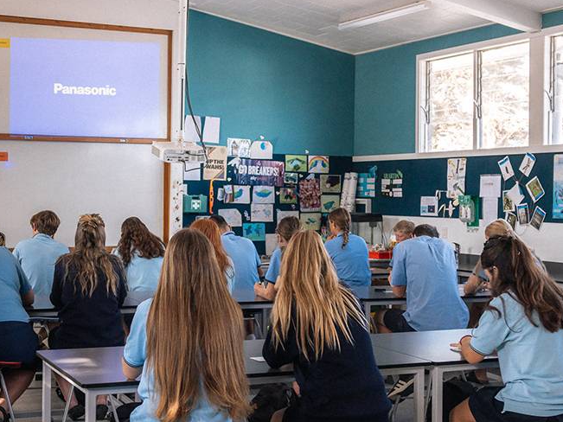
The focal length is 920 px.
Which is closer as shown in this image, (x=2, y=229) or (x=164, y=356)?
(x=164, y=356)

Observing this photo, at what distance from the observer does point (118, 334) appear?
4862 mm

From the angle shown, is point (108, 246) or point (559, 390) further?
point (108, 246)

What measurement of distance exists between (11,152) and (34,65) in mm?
834

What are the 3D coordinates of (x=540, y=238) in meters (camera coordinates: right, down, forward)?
(2.22, 0.24, 8.14)

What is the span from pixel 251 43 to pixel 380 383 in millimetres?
7015

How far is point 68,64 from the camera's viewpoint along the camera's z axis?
8.58m

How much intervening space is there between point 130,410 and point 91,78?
4.74m

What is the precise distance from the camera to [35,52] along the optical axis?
8.42 meters

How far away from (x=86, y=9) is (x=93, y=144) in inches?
50.2

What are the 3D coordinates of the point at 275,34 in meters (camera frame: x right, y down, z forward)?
(-0.08, -1.89, 10.01)

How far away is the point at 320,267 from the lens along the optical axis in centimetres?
325

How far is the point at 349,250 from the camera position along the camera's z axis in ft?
22.1

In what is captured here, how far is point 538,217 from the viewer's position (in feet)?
26.7

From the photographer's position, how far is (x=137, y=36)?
8.92 metres

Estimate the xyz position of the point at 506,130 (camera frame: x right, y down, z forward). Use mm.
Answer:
(2038, -731, 8676)

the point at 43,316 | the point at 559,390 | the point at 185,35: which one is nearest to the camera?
the point at 559,390

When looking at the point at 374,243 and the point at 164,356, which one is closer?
the point at 164,356

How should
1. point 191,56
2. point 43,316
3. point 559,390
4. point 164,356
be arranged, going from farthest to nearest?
1. point 191,56
2. point 43,316
3. point 559,390
4. point 164,356

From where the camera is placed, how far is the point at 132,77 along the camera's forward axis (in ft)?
29.1

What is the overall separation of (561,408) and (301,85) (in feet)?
23.1

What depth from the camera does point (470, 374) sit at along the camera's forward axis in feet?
20.6

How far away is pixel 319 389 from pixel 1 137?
19.3 feet
